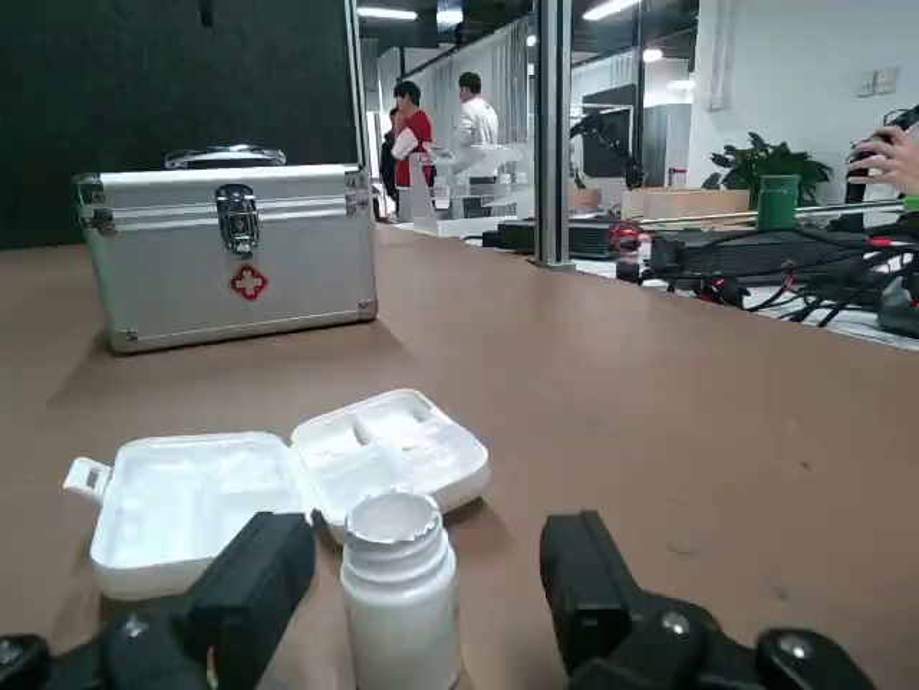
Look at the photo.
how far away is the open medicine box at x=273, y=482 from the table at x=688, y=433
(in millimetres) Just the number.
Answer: 223
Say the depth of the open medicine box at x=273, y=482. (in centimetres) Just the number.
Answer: 25.5
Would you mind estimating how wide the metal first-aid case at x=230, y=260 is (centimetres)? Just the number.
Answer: 24.7
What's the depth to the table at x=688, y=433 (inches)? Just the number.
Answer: 12.3
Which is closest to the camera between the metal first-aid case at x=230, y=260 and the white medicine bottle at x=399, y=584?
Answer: white medicine bottle
